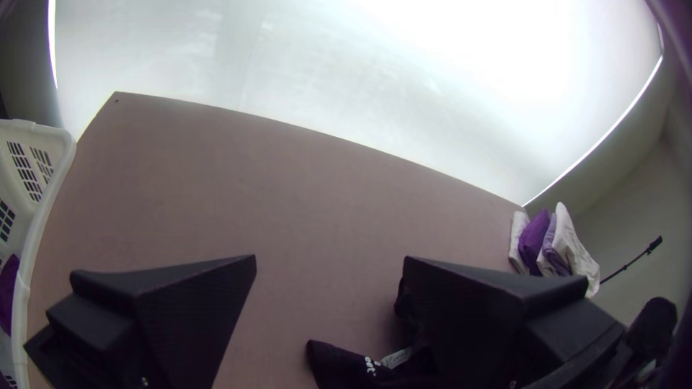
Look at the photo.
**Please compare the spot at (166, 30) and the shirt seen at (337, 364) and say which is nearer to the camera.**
The shirt seen at (337, 364), by the look of it.

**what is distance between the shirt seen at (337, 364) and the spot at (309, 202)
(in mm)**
~211mm

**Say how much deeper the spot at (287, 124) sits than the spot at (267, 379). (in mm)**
Depth difference is 215mm.

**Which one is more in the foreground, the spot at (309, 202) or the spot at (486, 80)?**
Closer: the spot at (309, 202)

